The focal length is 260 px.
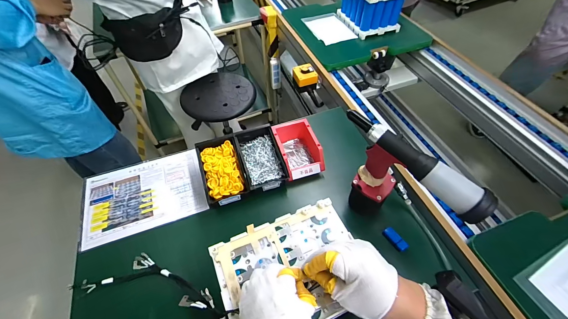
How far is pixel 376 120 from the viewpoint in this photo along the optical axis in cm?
82.6

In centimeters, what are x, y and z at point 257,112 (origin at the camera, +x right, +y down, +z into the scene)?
(-17.9, -32.1, 174.6)

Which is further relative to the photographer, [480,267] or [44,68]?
[44,68]

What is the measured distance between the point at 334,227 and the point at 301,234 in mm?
61

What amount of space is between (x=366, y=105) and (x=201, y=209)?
619 mm

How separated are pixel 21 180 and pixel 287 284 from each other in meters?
2.53

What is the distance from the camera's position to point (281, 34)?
1223 millimetres

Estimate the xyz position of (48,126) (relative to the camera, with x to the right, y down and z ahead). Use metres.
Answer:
(-0.837, -0.118, 0.916)

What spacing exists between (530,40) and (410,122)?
2.777ft

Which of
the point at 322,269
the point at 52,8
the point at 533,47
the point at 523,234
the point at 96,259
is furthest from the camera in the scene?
the point at 533,47

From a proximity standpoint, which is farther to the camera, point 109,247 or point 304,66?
point 304,66

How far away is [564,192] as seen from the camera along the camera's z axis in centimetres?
71.8

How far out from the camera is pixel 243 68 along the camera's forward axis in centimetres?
199.9

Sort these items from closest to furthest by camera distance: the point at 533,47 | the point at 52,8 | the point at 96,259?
the point at 96,259
the point at 52,8
the point at 533,47

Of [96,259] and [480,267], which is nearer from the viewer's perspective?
[480,267]

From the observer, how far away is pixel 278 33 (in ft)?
4.12

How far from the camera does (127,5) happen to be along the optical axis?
0.85 metres

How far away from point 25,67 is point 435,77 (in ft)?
4.68

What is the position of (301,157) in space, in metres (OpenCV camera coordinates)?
(0.050, -0.006, 0.746)

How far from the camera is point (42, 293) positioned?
1914 mm

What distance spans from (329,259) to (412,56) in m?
1.03

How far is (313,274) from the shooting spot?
1.223 ft

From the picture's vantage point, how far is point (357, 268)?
337mm
